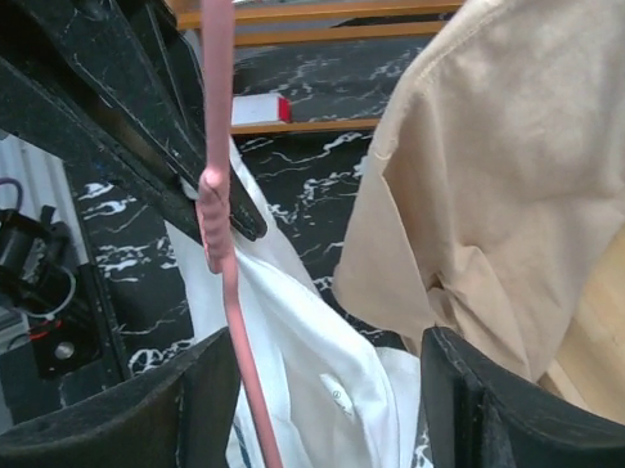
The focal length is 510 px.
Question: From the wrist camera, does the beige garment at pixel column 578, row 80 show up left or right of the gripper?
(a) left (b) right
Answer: (b)

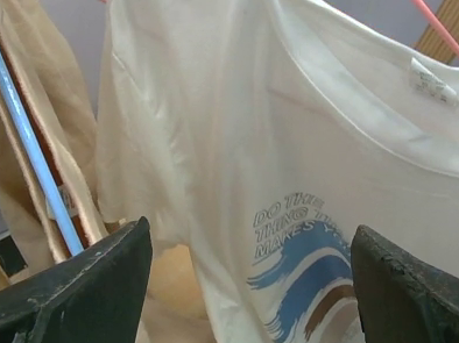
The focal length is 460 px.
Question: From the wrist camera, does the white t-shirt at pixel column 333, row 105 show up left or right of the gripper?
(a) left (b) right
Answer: (b)

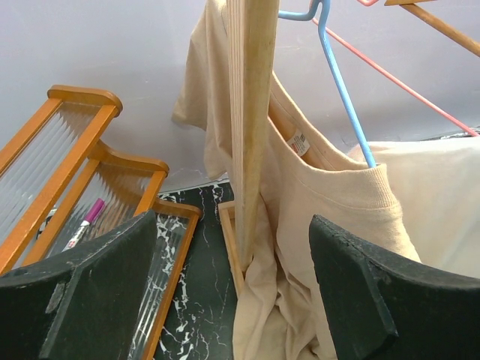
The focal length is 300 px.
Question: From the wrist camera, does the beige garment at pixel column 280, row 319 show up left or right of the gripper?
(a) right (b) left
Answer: (a)

